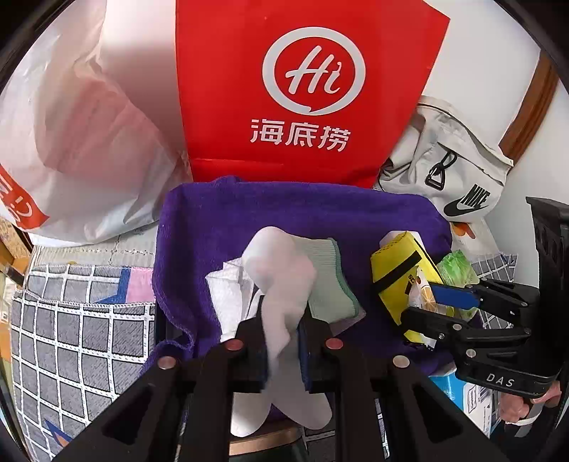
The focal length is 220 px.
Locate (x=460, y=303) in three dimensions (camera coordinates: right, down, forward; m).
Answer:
(0.158, 0.050, 0.140)

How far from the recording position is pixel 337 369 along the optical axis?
0.067m

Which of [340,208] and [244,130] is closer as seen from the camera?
[244,130]

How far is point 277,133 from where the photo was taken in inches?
7.31

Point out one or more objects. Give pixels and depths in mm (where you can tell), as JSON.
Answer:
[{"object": "checked bed cover", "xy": [70, 319]}, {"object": "green cuff", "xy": [333, 281], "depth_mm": 160}]

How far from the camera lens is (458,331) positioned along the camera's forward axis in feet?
0.315

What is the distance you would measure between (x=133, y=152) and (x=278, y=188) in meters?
0.149

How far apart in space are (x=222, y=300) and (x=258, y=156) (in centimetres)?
14.3

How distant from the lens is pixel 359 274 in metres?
0.216

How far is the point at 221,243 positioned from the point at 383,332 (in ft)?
0.601

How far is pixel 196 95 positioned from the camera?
0.469 ft

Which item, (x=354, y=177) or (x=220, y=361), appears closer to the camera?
(x=220, y=361)

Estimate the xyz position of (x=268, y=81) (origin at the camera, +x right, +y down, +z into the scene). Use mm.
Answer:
(-10, -133, 139)

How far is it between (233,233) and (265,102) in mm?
129

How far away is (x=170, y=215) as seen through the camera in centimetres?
18.2

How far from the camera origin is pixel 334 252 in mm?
177

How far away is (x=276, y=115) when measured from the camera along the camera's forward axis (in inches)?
6.66

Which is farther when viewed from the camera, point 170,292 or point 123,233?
point 123,233
